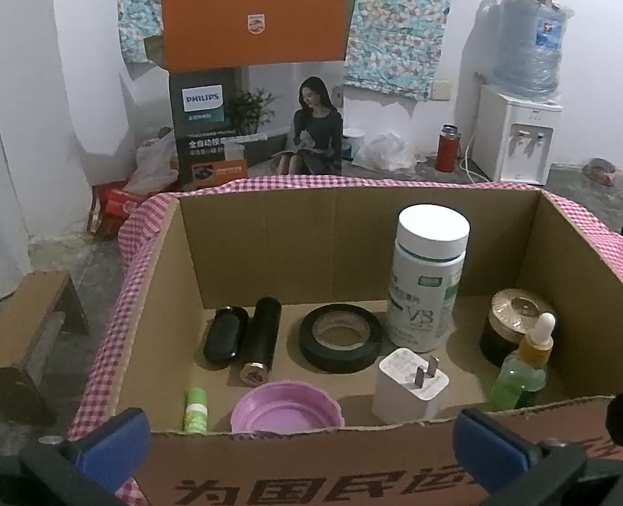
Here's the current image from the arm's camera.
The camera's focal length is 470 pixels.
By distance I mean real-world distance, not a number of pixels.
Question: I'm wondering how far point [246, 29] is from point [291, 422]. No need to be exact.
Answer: 966 mm

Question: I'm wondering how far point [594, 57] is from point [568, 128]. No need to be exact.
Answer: 360 mm

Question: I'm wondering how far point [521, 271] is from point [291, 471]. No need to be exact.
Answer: 304 mm

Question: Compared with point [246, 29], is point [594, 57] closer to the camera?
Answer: no

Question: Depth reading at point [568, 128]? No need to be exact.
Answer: 1834 mm

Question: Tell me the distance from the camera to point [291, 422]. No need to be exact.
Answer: 298 mm

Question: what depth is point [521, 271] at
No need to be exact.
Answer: 406 mm

